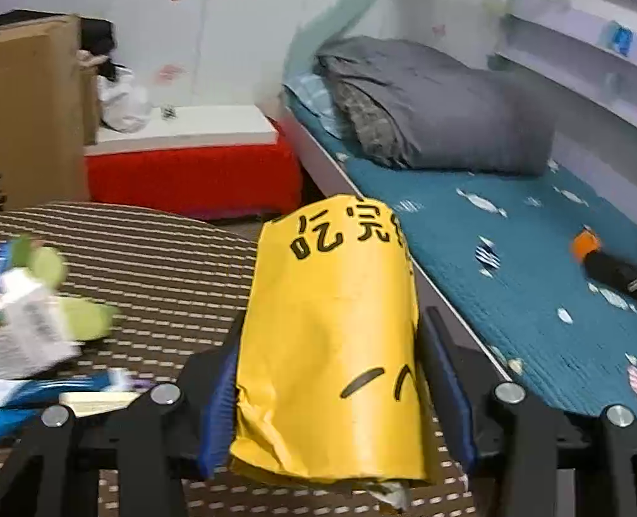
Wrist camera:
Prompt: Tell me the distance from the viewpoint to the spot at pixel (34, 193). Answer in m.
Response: approximately 0.76 metres

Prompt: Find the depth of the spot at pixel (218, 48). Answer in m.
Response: approximately 1.34 metres

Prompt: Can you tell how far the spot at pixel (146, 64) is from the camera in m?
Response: approximately 1.26 metres

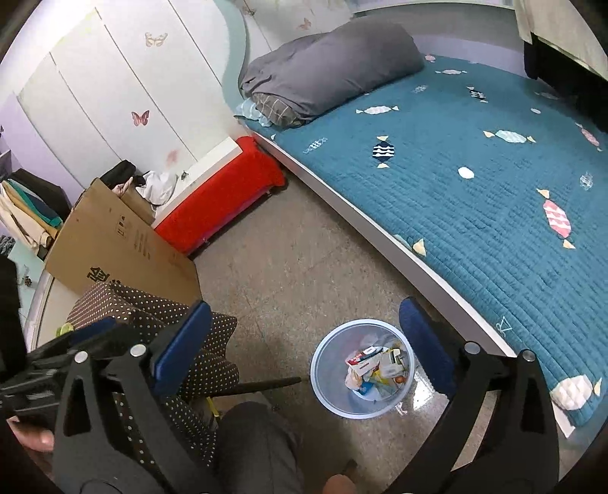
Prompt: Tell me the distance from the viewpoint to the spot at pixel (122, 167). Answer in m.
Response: approximately 1.04 metres

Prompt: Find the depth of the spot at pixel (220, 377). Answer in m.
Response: approximately 0.36 metres

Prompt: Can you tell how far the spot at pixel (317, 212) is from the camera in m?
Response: approximately 1.21 metres

